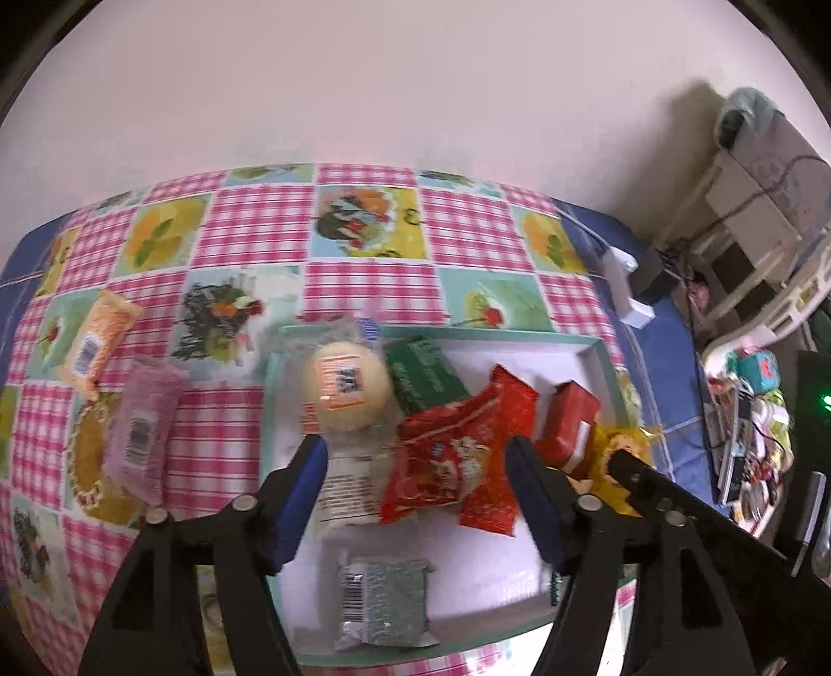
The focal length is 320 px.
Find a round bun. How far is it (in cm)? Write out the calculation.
Pixel: (347, 386)
Edges: (332, 342), (360, 428)
Size in pixels = √((360 − 332)² + (428 − 342)²) = 90 px
Physical size ≈ 5.5 cm
Distance from the camera = focal length × physical size ÷ size in pixels = 320 × 5.5 ÷ 90 = 19.6 cm
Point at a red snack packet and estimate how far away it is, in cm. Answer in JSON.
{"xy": [492, 508], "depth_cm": 19.2}
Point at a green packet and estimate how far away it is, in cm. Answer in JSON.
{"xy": [425, 381], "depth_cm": 22.1}
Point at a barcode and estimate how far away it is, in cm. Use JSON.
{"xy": [353, 583], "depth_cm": 15.1}
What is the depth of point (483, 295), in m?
0.308
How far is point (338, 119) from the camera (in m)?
0.302
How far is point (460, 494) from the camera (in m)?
0.154
